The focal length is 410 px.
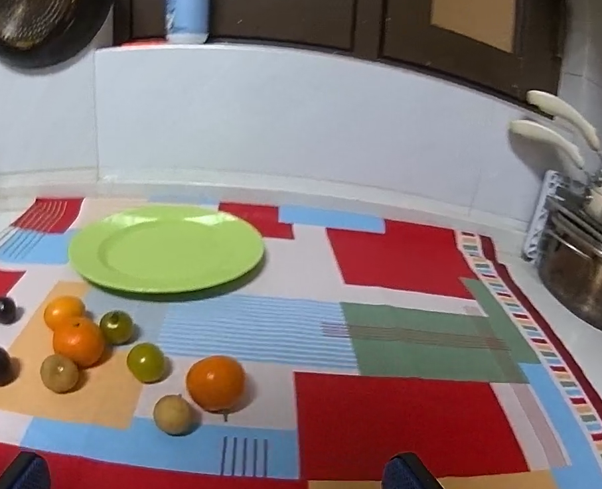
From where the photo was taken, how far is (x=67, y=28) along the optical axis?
16.83 inches

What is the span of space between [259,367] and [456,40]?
1.966 ft

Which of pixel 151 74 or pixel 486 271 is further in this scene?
pixel 486 271

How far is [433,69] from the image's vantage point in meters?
0.60

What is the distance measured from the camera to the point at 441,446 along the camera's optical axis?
10.13 inches

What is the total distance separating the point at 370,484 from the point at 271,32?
586 mm

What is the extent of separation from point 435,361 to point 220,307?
20.5 centimetres

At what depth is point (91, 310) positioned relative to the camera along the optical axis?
333mm

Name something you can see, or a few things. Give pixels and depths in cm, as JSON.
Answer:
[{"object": "green plate", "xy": [165, 253], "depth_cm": 44.3}, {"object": "colourful cloth", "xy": [409, 428], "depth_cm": 27.0}]

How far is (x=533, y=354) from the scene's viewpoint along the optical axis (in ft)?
1.27

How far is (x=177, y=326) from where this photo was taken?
1.087 feet

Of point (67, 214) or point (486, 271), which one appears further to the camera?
point (486, 271)

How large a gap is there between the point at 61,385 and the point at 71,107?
444 mm

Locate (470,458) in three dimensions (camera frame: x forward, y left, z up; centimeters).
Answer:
(25.0, -13.1, -14.4)

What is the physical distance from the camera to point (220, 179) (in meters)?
0.58

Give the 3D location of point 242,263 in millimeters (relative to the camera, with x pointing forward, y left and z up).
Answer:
(419, 60, -20)

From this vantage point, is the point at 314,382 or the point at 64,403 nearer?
the point at 64,403

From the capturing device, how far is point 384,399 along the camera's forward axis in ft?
0.96
